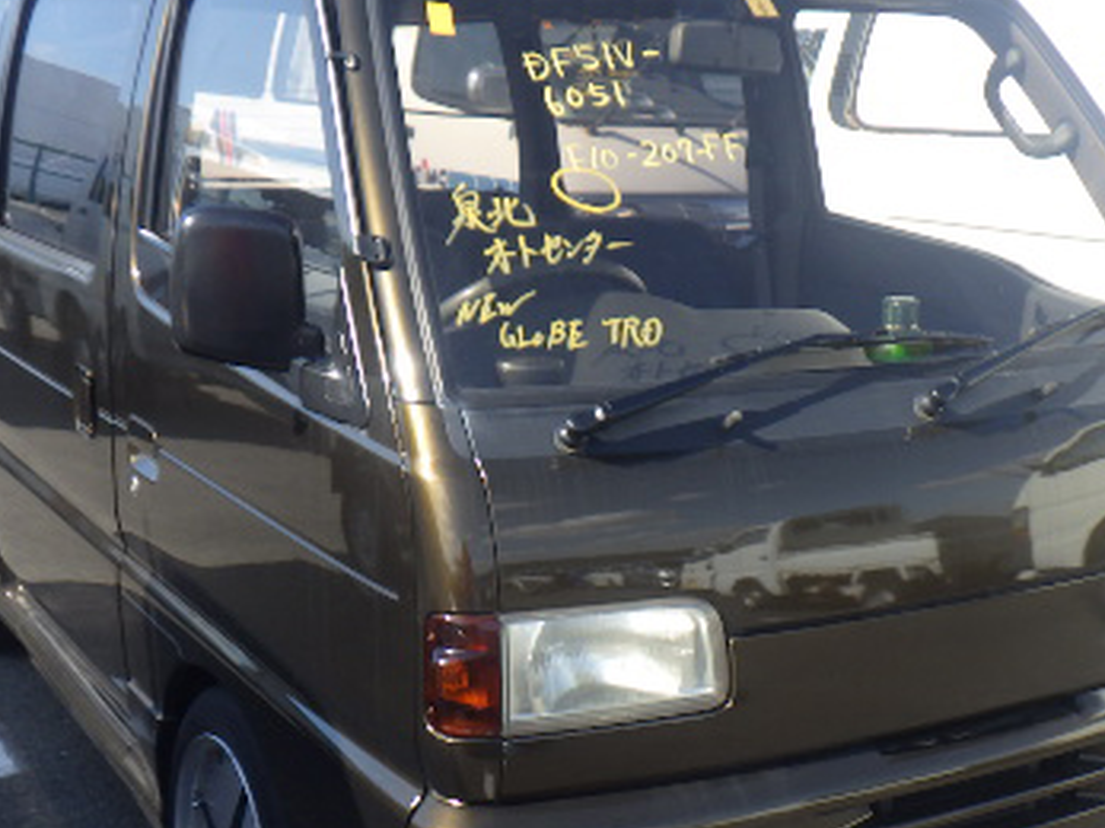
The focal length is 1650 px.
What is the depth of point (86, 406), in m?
2.514
